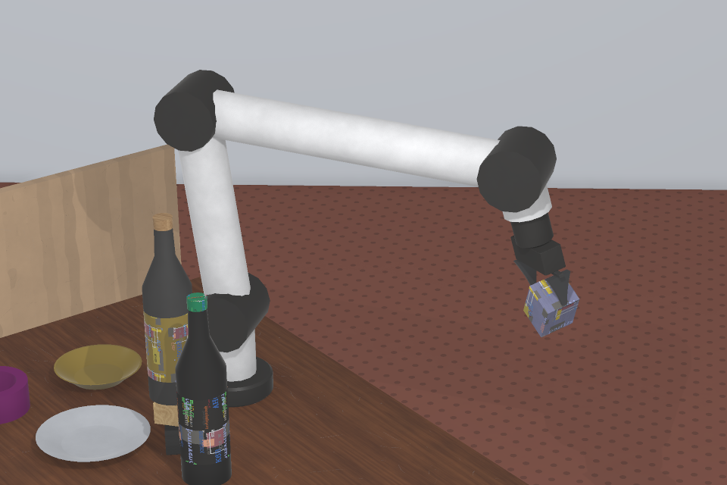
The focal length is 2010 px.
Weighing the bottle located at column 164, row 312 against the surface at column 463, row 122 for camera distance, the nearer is the bottle located at column 164, row 312.
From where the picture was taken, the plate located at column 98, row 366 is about 3.38 meters away.
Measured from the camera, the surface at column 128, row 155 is 3.67 meters away.
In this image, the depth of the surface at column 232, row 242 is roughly 3.18 meters.
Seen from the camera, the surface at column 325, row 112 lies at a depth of 3.05 meters.
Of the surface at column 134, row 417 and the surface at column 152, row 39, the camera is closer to the surface at column 134, row 417.
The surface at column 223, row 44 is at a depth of 5.64 meters.
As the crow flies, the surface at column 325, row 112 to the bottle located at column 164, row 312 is 0.39 meters.
